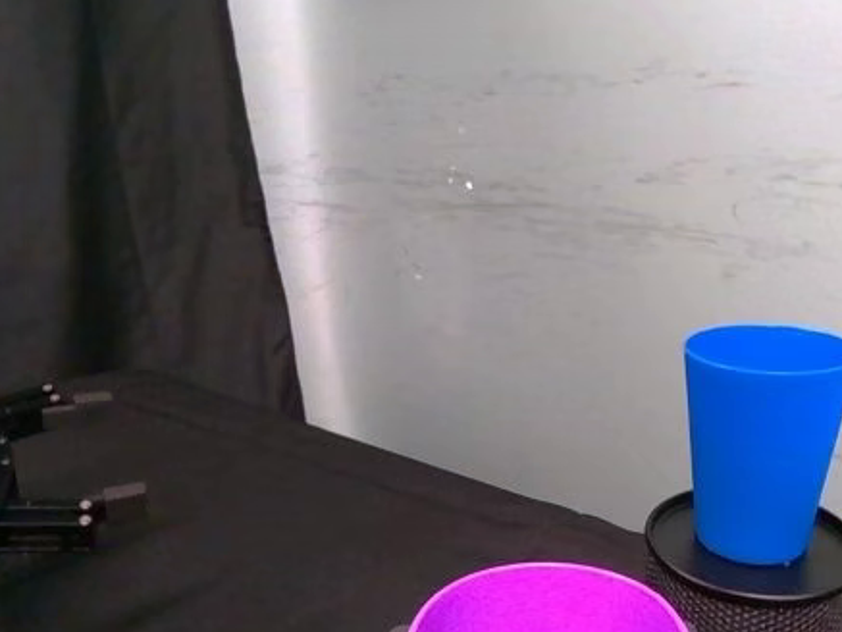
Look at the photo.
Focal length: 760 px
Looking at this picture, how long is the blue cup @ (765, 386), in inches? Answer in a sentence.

The true length of the blue cup @ (765, 386), not its pixel size, is 3.7 in.

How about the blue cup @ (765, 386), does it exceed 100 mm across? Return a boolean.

False

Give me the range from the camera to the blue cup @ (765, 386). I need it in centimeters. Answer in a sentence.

The distance from the camera to the blue cup @ (765, 386) is 25.9 cm.

